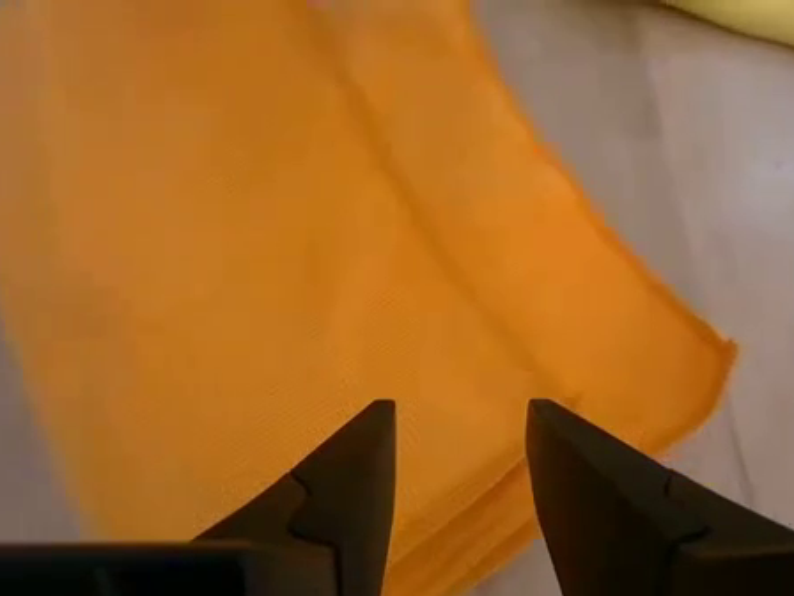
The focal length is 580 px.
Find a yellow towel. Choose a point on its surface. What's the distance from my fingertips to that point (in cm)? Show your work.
Where the fingertips would meet: pixel (474, 421), depth ~ 10.9 cm
Yellow towel: pixel (288, 233), depth ~ 18.4 cm
Forward = object depth - fingertip depth = 18.4 - 10.9 = 7.5 cm
Right of the fingertips ~ -5.2 cm
Down from the fingertips ~ -4.7 cm
Straight-line distance = sqrt(forward**2 + right**2 + down**2) = sqrt(7.5**2 + (-5.2)**2 + (-4.7)**2) = 10.3 cm
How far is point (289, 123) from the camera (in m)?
0.200
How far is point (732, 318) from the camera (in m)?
0.206
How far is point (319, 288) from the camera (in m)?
0.178
